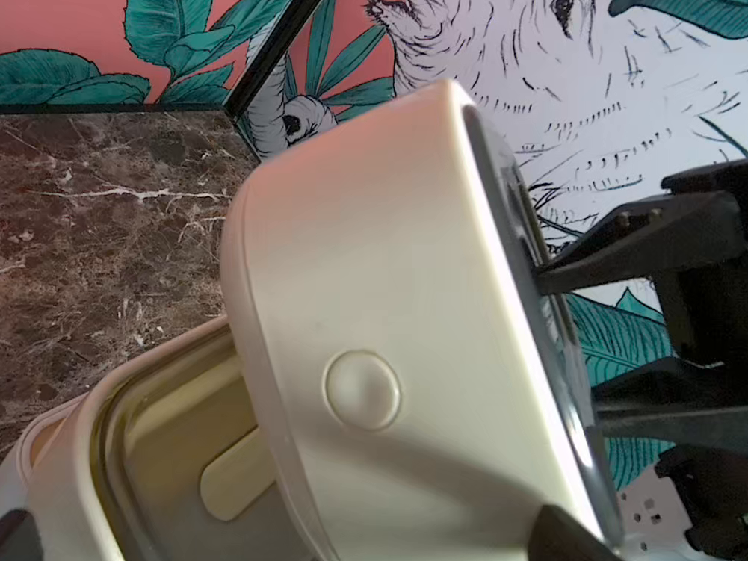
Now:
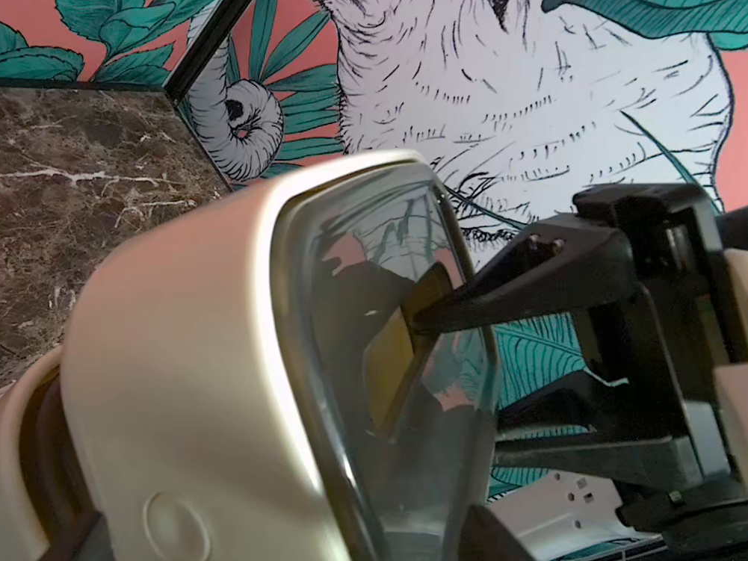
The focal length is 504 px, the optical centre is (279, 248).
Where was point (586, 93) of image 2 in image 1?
[660, 98]
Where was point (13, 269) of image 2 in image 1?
[86, 282]
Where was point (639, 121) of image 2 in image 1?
[720, 126]
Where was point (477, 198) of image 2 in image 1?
[540, 209]
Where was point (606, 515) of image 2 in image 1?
[675, 537]
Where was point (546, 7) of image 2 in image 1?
[614, 11]
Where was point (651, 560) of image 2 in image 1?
out of view
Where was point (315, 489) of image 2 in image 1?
moved
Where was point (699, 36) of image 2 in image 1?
out of view
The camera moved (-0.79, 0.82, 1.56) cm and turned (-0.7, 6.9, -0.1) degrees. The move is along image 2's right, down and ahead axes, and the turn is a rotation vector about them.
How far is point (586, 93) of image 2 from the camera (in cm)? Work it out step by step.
In image 1: (660, 98)
Lens distortion: small, but non-square pixels can throw off triangulation
Estimated depth ≈ 64.1 cm
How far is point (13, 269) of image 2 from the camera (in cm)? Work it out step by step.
In image 1: (86, 282)
Lens distortion: small
Corrected for the turn = (86, 282) rotated by (0.7, -6.9, 0.1) degrees = (13, 277)
Shift in y = 277 - 269 = 8 px, too small to triangulate
Estimated depth ≈ 52.0 cm
